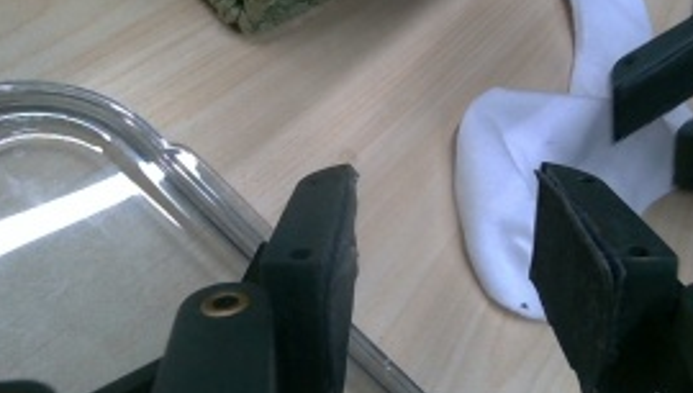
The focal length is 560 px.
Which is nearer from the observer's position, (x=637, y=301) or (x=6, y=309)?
(x=637, y=301)

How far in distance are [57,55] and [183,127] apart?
0.116ft

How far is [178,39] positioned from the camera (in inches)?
6.57

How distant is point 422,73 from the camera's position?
210 millimetres

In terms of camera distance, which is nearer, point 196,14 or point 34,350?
point 34,350

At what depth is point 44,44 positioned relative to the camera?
0.485 ft

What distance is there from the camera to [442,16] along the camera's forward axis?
0.756 feet

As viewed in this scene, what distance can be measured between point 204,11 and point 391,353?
0.385ft

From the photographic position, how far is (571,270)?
8.2 cm

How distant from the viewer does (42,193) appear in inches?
5.17

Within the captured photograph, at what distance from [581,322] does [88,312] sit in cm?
10.1

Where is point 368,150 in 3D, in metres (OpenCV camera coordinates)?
(0.007, -0.015, 0.182)

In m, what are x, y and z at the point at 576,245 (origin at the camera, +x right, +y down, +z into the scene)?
(0.034, 0.007, 0.080)

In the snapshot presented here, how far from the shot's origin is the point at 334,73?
0.621 ft

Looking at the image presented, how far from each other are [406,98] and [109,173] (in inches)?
4.10

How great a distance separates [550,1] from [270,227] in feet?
0.695

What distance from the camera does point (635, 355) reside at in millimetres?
70

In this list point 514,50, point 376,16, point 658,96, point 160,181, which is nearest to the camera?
point 160,181

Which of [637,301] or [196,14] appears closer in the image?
[637,301]

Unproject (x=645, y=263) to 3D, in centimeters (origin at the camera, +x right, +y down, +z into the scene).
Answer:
(3.7, 0.8, 6.7)

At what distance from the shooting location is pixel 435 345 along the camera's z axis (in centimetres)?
16.2

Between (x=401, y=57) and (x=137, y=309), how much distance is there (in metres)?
0.129

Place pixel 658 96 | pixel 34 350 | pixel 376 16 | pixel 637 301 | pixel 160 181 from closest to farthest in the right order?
pixel 637 301 < pixel 34 350 < pixel 160 181 < pixel 658 96 < pixel 376 16
